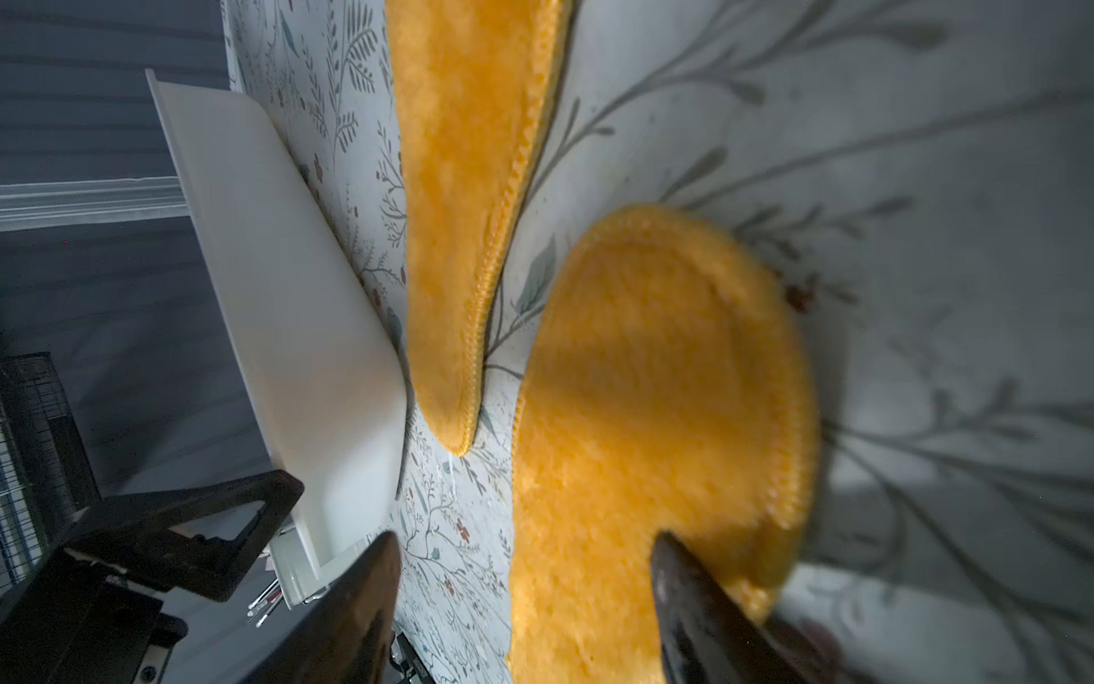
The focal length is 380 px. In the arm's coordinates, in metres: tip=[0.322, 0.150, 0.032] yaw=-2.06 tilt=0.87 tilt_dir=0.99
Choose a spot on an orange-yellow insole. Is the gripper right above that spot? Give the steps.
Orange-yellow insole: at (666, 426)
Where the gripper would land: (583, 515)
Gap right in the picture ≈ 0.019 m
Gap up in the picture ≈ 0.036 m
Picture right, in the arm's axes = (cos(yaw), sin(yaw)) = (cos(-2.06), sin(-2.06)) = (-0.470, -0.883)
Picture up, in the arm's axes = (-sin(yaw), cos(yaw)) = (0.883, -0.470)
Move = gap right × picture right + gap up × picture up = 0.019 × (-0.470, -0.883) + 0.036 × (0.883, -0.470) = (0.023, -0.034) m
Goal = tip + move = (0.322, 0.150) + (0.023, -0.034) = (0.345, 0.116) m
Length of the move = √(0.023² + (-0.034)²) = 0.041 m
Lined up (within 0.02 m)? 0.041 ≥ 0.02, so no
